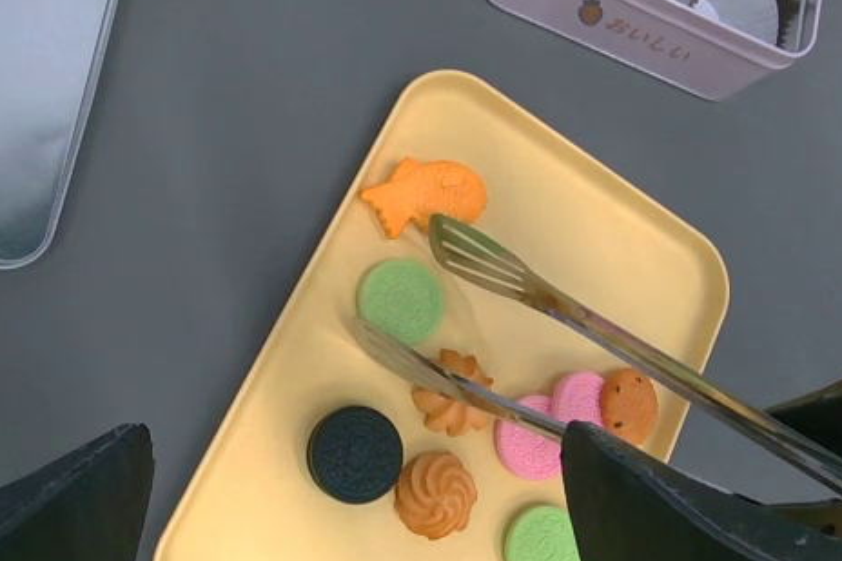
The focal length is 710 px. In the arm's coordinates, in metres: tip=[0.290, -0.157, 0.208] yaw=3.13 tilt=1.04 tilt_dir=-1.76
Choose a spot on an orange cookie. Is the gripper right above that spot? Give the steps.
Orange cookie: at (628, 407)
Going straight down, the gripper lands at: (242, 447)
Error right in the image ≈ 0.201 m
Error up in the image ≈ 0.020 m
Image right, in the arm's axes = (cos(yaw), sin(yaw)) = (cos(3.13), sin(3.13)) = (-1.000, 0.012)
Image up, in the arm's axes = (-sin(yaw), cos(yaw)) = (-0.012, -1.000)
Move = error right × image right + error up × image up = 0.201 × (-1.000, 0.012) + 0.020 × (-0.012, -1.000) = (-0.201, -0.018) m
New position = tip + move = (0.290, -0.157) + (-0.201, -0.018) = (0.089, -0.175) m
Length of the move = √((-0.201)² + (-0.018)²) = 0.202 m
Lined up (within 0.02 m)? 0.202 ≥ 0.02, so no
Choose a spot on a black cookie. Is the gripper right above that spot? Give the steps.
Black cookie: at (354, 443)
Going straight down, the gripper lands at: (242, 447)
Error right in the image ≈ 0.051 m
Error up in the image ≈ 0.002 m
Image right, in the arm's axes = (cos(yaw), sin(yaw)) = (cos(3.13), sin(3.13)) = (-1.000, 0.012)
Image up, in the arm's axes = (-sin(yaw), cos(yaw)) = (-0.012, -1.000)
Move = error right × image right + error up × image up = 0.051 × (-1.000, 0.012) + 0.002 × (-0.012, -1.000) = (-0.051, -0.001) m
New position = tip + move = (0.290, -0.157) + (-0.051, -0.001) = (0.239, -0.158) m
Length of the move = √((-0.051)² + (-0.001)²) = 0.051 m
Lined up (within 0.02 m)? 0.051 ≥ 0.02, so no
